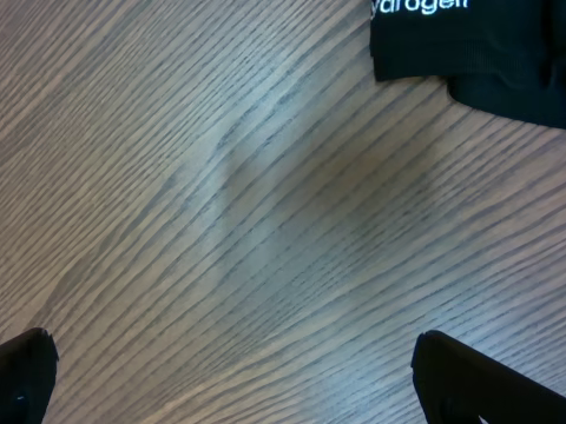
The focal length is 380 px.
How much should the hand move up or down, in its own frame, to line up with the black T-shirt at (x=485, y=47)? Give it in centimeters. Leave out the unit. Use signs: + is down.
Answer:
-6.7
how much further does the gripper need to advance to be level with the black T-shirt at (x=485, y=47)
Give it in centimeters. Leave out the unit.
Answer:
12.3
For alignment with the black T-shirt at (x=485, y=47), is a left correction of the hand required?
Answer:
No
